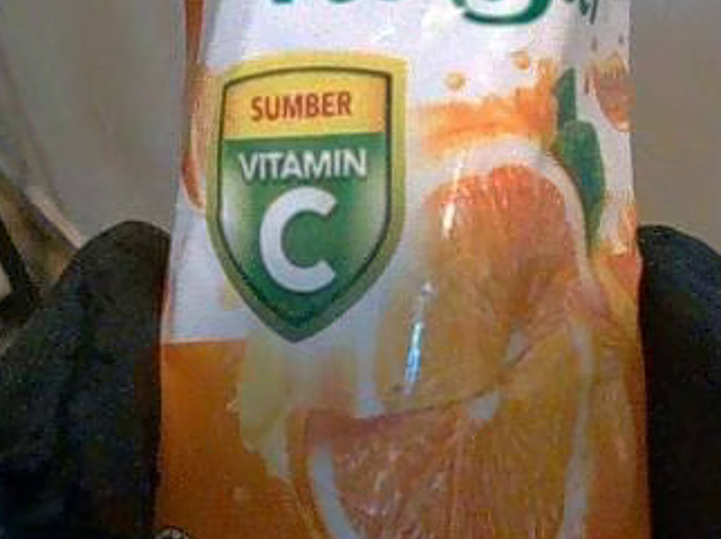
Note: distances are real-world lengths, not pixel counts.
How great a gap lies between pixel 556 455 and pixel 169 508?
0.031 meters

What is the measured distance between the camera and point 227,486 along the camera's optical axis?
0.073 m

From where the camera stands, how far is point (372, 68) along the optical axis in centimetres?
7.2

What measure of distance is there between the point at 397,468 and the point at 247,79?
0.033 metres

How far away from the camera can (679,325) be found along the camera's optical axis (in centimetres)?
7.8

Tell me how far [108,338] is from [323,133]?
24 millimetres

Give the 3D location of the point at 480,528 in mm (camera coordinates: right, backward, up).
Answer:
(9, -71, -19)

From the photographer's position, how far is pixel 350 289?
71mm

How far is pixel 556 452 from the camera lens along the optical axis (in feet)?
0.238

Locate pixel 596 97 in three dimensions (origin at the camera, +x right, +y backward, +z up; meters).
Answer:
(0.021, -0.080, 0.015)

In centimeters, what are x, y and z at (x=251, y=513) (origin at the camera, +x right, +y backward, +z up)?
(-0.9, -7.2, -1.9)

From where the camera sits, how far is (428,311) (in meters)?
0.070

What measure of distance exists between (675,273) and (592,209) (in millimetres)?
10

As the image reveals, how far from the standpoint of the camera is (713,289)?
80mm

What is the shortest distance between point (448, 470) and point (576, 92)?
0.108 feet

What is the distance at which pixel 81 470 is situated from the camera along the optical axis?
6.5cm

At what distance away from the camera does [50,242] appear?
80.8 centimetres

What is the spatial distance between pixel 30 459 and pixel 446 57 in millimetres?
43
